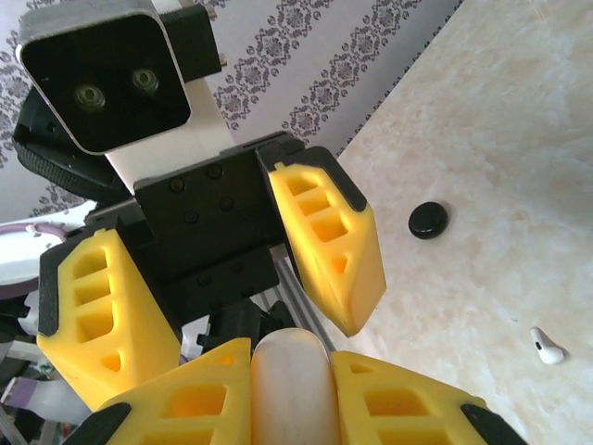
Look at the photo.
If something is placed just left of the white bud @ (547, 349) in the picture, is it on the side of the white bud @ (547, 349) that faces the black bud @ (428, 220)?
yes
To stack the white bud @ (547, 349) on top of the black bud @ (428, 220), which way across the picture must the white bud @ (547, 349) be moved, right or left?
left
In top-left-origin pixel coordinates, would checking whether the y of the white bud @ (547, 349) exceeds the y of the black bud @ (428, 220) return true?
yes
